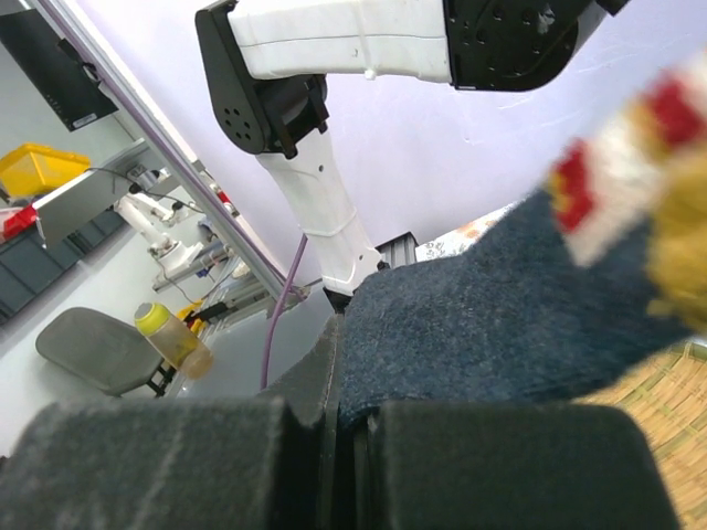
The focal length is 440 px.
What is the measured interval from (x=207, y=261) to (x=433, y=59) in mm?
1276

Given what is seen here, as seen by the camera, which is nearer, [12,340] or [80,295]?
[12,340]

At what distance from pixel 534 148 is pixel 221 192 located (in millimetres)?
590

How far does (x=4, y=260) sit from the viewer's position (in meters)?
2.087

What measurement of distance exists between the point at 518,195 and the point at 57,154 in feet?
9.425

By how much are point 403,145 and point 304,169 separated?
39.3 centimetres

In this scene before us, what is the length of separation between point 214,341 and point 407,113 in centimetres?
64.0

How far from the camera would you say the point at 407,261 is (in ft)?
2.612

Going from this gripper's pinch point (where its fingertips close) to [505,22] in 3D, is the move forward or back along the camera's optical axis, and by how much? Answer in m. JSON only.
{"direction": "forward", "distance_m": 0.053}

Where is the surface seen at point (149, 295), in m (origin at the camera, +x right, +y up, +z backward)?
(-1.324, -0.165, -2.800)

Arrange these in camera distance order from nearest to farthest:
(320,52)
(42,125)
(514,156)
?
(320,52)
(514,156)
(42,125)

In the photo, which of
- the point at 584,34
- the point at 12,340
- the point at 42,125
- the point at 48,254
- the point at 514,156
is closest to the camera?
the point at 584,34

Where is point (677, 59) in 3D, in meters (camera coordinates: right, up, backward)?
(0.503, 0.328, -0.667)

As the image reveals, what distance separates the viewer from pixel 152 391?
87.69 inches

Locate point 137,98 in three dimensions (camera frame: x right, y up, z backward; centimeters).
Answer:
(-37.2, 29.4, -73.8)

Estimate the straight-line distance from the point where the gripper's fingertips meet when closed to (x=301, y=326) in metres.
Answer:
0.684

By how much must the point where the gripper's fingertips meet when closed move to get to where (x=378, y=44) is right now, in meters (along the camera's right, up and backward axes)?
(0.016, 0.157, -0.115)

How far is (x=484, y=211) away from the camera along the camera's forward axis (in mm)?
823

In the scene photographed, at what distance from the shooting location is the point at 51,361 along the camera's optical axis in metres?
2.006

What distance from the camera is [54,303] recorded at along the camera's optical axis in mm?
2251

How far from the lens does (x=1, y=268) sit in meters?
2.057

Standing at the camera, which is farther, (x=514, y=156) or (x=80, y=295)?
(x=80, y=295)

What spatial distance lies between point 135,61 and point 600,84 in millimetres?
769

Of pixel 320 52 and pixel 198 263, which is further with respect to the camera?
pixel 198 263

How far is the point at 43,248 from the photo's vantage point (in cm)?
228.4

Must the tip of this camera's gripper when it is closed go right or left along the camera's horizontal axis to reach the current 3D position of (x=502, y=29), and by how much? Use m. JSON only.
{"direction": "right", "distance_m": 0.072}

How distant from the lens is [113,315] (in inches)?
99.37
